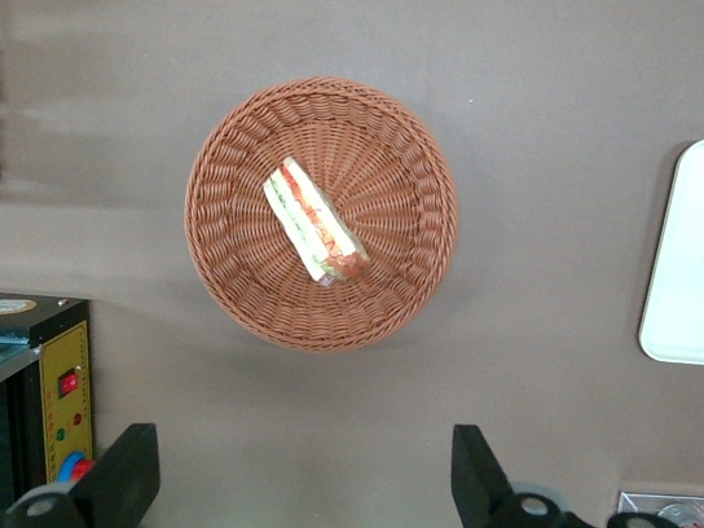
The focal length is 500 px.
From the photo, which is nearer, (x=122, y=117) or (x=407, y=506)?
(x=122, y=117)

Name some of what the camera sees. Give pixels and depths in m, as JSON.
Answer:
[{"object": "basket", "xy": [240, 291], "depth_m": 0.577}, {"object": "sandwich", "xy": [312, 223], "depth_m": 0.498}]

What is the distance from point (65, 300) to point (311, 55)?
0.409 m

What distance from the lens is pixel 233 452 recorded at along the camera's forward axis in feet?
2.149

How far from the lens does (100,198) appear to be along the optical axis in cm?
59.4

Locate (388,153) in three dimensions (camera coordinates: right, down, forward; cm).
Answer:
(4.1, -12.5, 56.9)

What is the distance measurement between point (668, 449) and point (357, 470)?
403 mm

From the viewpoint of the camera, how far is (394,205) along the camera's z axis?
0.579 meters

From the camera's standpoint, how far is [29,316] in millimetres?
537

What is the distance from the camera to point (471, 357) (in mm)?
626

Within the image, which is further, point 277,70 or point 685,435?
point 685,435

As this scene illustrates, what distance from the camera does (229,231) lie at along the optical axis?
586mm

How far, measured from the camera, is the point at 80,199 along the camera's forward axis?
23.41 inches

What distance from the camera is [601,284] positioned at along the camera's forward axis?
607mm

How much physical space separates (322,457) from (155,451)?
54.3cm

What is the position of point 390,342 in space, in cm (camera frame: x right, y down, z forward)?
(4.7, 9.7, 62.3)

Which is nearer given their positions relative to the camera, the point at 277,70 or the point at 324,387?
the point at 277,70

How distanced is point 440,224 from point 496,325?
15.9 centimetres
